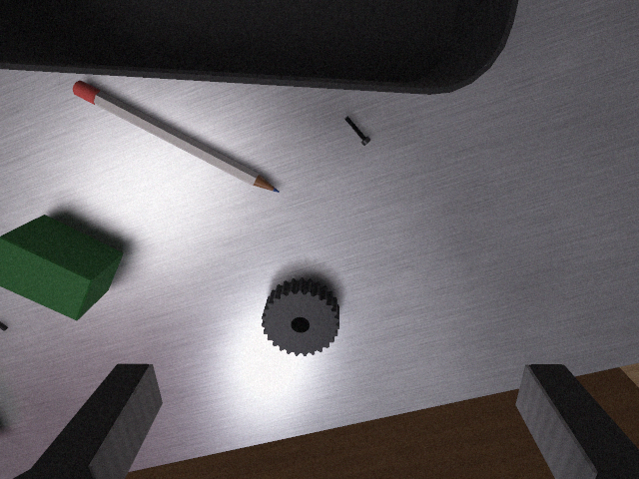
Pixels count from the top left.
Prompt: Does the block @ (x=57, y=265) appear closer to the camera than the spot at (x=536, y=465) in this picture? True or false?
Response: True

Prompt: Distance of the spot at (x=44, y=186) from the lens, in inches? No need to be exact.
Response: 10 in

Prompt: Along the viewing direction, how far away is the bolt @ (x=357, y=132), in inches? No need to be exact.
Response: 9 in

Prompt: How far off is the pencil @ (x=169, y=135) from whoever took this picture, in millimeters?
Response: 233 mm

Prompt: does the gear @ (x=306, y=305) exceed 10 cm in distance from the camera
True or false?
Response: True

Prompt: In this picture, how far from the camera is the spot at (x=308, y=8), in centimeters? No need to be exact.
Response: 21 cm

